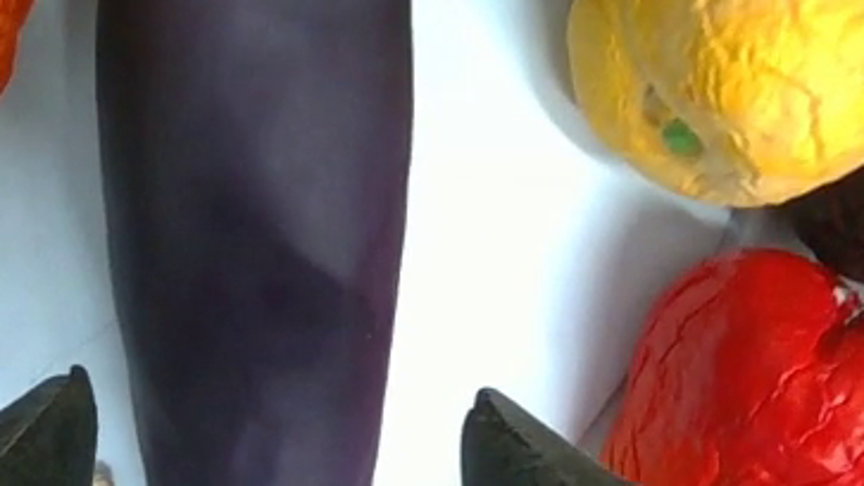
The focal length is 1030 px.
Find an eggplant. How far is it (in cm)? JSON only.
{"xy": [251, 20], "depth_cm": 14.3}
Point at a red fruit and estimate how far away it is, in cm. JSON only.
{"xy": [791, 408], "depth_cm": 17.9}
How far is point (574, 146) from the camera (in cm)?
20.8
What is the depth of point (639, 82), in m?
0.18
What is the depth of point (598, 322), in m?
0.22
